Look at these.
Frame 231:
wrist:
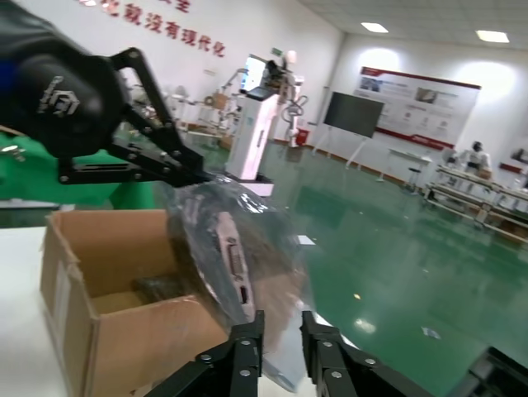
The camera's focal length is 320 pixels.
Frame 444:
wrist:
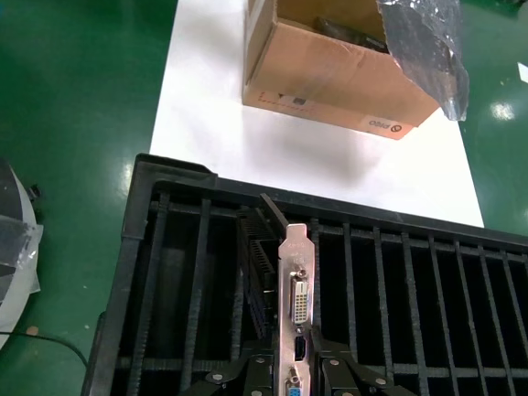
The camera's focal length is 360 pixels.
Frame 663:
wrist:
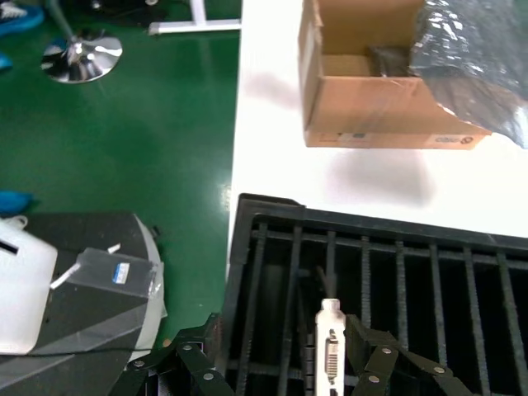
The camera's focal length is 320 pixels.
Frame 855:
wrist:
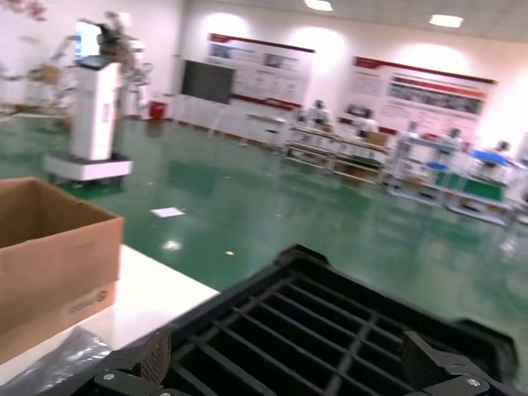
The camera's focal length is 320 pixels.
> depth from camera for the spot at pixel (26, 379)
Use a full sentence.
Measured from the camera, the spot at pixel (26, 379) is 1.3 ft away.
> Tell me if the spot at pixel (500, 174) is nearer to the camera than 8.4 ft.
No
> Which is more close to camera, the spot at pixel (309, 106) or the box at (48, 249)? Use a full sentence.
The nearer to the camera, of the spot at pixel (309, 106) and the box at (48, 249), is the box at (48, 249).
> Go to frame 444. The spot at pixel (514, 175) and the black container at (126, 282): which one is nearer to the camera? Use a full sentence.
Of the spot at pixel (514, 175) and the black container at (126, 282), nearest the camera position is the black container at (126, 282).
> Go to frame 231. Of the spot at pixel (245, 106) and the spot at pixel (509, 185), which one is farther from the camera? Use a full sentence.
Depth comparison of the spot at pixel (509, 185) and the spot at pixel (245, 106): the farther is the spot at pixel (509, 185).
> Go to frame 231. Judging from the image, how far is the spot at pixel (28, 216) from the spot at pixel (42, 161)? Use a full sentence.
The actual distance between the spot at pixel (28, 216) and the spot at pixel (42, 161) is close to 4.2 ft.
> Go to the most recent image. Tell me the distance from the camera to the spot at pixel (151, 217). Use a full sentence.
Judging by eye, the spot at pixel (151, 217) is 9.0 ft from the camera.
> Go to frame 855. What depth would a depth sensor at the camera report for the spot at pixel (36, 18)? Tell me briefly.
The spot at pixel (36, 18) sits 16.4 ft from the camera.
